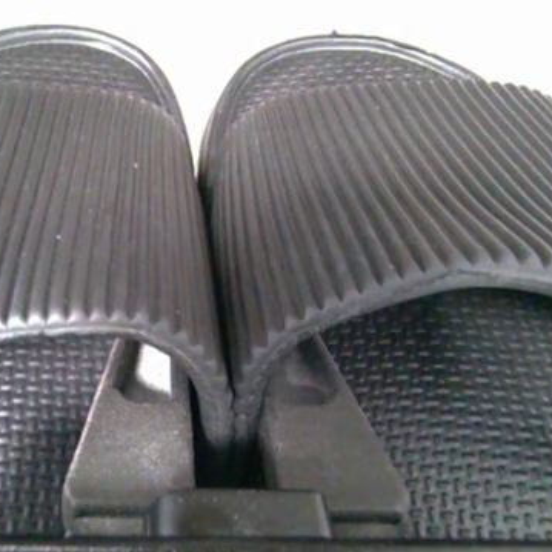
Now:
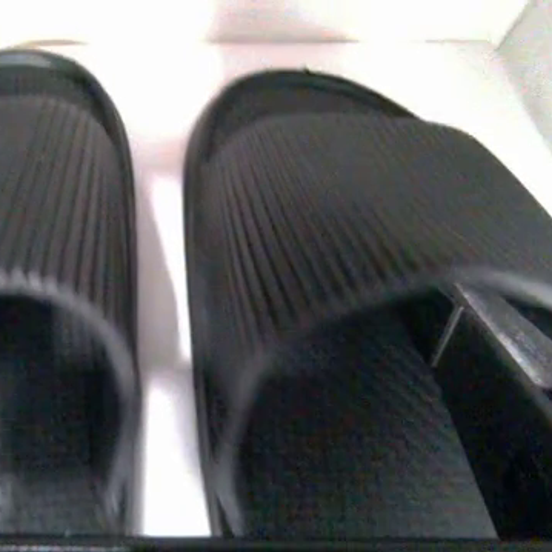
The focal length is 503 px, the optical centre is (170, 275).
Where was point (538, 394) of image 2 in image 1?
on the gripper
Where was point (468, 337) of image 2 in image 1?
on the gripper
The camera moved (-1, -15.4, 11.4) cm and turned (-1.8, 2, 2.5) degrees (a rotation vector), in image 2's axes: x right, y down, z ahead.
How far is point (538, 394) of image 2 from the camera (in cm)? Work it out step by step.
In image 1: it moves with the camera, so can't triangulate
Depth by eye ≈ 7.7 cm
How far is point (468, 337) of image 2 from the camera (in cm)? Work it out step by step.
In image 1: it moves with the camera, so can't triangulate
Depth by eye ≈ 9.3 cm
